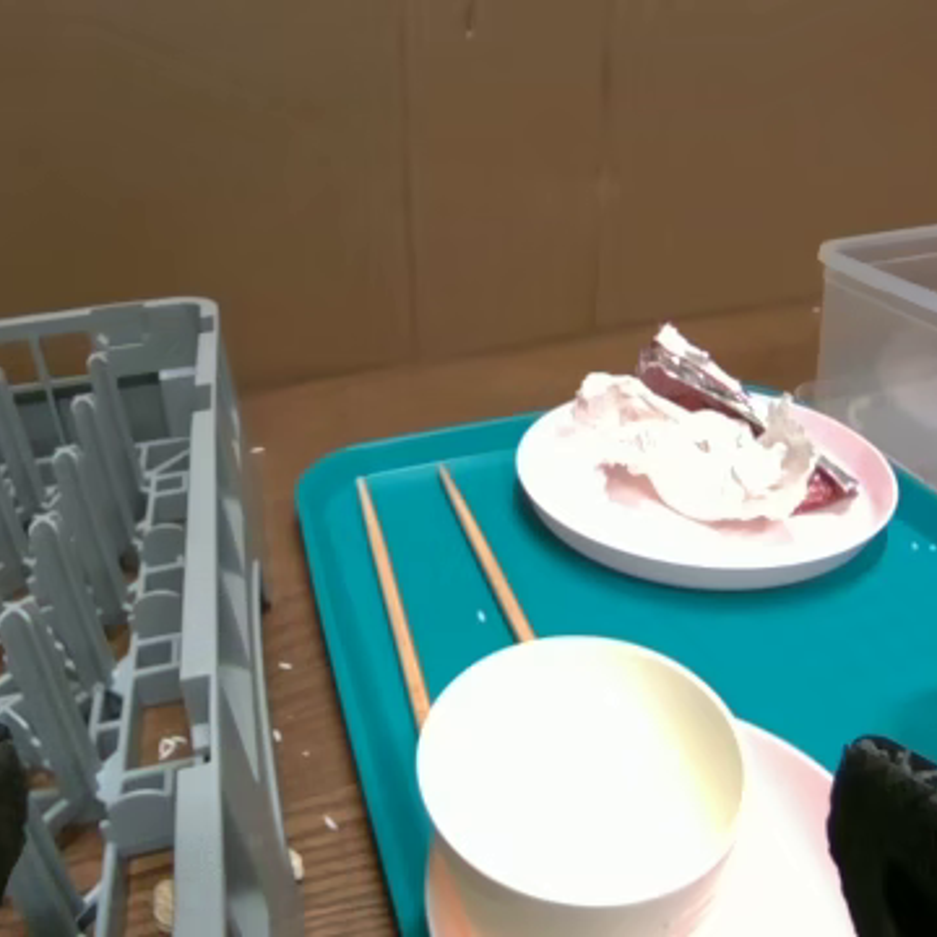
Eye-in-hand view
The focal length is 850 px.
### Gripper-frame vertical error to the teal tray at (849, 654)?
143 mm down.

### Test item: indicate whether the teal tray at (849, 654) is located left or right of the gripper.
Right.

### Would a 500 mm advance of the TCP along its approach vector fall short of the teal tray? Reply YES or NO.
NO.

